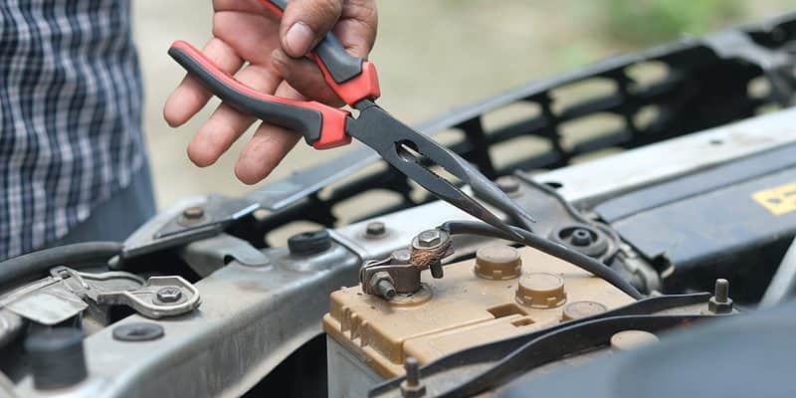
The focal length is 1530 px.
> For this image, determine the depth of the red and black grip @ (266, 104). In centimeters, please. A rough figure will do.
I'd say 82 cm.
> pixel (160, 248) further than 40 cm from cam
Yes
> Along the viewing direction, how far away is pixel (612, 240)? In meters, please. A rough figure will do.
0.85 m.
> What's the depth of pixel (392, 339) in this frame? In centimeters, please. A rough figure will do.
71 cm.
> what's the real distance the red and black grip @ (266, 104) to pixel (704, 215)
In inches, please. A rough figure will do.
I'd say 10 in.
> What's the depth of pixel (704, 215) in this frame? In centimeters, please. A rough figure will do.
Its depth is about 88 cm.
